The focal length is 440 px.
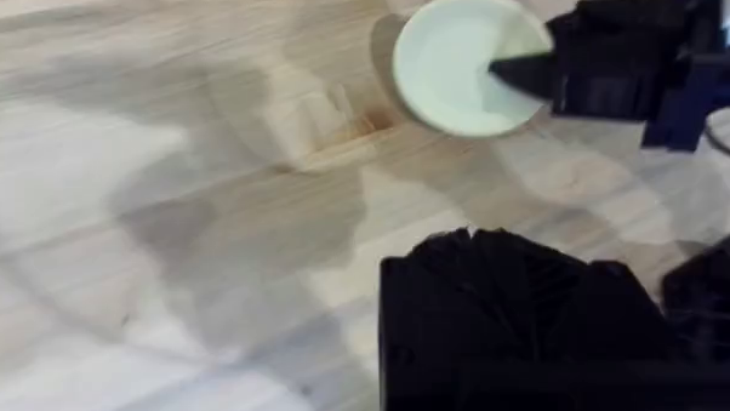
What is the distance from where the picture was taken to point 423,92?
0.34m

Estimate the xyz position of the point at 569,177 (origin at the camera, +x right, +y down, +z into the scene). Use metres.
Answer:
(0.222, -0.030, 0.478)

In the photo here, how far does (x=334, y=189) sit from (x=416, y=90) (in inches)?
4.20

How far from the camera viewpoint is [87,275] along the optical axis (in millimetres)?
316

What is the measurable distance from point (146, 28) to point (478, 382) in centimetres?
31.2

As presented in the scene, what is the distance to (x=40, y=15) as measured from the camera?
0.921 feet

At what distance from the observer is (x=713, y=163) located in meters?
0.57

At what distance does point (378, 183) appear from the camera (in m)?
0.39

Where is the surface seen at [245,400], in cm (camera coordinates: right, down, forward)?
(-10.1, 16.5, 37.5)

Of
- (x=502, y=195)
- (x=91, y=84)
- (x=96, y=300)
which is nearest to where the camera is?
(x=91, y=84)

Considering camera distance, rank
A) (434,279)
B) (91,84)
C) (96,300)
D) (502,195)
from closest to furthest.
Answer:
(434,279)
(91,84)
(96,300)
(502,195)

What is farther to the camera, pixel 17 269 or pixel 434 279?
pixel 17 269

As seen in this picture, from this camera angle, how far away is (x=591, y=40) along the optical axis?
269 mm

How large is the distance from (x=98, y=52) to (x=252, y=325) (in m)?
0.23

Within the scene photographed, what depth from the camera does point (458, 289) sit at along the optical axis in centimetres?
15.5

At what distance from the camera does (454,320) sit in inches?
5.44

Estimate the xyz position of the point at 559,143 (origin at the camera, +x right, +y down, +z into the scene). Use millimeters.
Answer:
(206, -65, 465)

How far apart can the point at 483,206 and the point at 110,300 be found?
332 millimetres

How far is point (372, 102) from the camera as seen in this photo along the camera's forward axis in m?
0.38

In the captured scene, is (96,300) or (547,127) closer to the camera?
(96,300)

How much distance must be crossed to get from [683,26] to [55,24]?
1.253 feet

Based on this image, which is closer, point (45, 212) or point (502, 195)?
point (45, 212)

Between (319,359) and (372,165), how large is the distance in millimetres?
179
